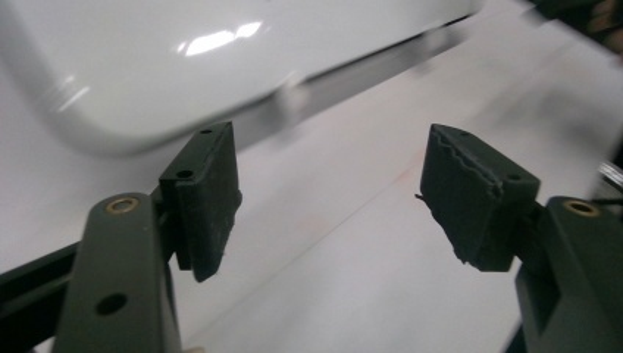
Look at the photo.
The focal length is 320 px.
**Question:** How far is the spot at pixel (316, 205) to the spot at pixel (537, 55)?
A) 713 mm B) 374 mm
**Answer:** B

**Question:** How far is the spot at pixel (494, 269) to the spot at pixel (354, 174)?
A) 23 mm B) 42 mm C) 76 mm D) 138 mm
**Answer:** D

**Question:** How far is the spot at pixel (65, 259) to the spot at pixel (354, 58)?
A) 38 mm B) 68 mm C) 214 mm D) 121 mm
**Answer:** C

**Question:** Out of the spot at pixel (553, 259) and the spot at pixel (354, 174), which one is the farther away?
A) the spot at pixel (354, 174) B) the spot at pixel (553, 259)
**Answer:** A

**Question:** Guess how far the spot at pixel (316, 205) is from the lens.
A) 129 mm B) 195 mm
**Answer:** B

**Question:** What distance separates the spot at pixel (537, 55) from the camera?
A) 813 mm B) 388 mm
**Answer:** B

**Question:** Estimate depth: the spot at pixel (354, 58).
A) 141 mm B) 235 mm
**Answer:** B

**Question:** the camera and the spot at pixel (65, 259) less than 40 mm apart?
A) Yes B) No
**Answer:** B

